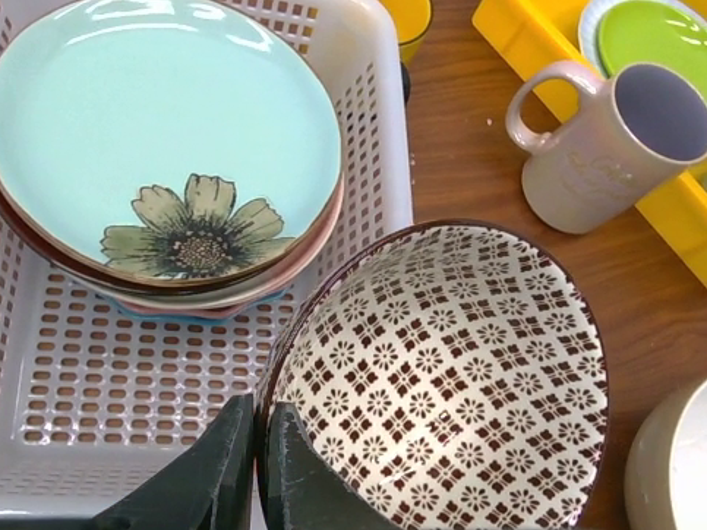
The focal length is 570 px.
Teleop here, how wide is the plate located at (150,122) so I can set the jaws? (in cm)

19.3 cm

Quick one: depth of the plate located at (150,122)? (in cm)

33.3 cm

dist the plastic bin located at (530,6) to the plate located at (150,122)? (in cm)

35.7 cm

